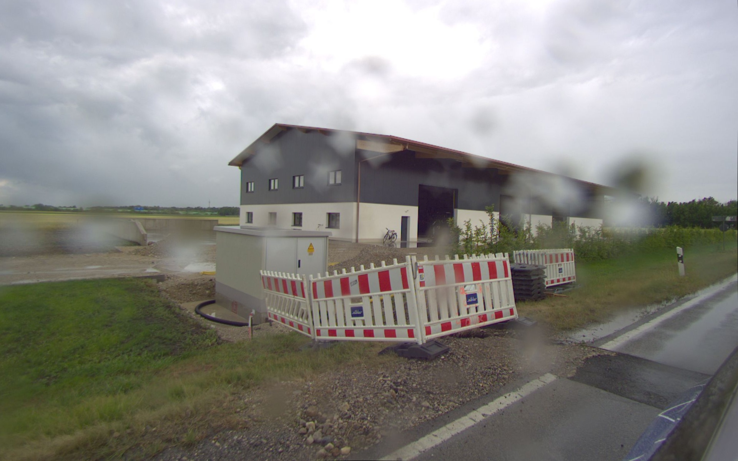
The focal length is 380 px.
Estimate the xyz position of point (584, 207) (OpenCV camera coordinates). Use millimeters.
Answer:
(34116, -2810, 59088)

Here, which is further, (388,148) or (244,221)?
(244,221)

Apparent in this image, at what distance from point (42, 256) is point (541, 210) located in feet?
165

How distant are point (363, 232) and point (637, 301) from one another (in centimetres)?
2331

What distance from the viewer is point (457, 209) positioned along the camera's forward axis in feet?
126

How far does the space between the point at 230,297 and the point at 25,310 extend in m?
4.26

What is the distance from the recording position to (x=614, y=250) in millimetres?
20371

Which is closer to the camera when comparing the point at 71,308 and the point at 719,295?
the point at 71,308

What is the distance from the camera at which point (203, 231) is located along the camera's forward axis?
44.4 meters

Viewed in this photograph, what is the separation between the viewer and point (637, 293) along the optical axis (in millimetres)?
8229

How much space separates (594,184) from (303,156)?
142ft

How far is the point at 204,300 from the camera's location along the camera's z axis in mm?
11796

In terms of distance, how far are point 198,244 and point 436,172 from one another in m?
22.3

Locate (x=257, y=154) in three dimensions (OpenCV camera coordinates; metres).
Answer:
(-11.86, -7.66, 42.57)

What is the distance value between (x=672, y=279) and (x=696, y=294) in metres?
1.35

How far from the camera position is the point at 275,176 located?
1550 inches

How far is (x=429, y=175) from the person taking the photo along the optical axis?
35.2 metres

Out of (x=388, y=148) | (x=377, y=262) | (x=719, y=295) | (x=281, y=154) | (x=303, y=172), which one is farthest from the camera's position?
(x=281, y=154)

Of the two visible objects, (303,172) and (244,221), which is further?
(244,221)

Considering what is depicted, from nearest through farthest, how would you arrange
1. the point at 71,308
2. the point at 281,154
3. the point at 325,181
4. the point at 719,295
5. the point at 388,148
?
1. the point at 71,308
2. the point at 719,295
3. the point at 388,148
4. the point at 325,181
5. the point at 281,154

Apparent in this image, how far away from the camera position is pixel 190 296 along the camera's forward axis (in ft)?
38.3

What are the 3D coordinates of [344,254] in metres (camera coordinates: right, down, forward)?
(-1.05, 1.46, 20.55)

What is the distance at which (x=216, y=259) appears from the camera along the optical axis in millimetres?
11338
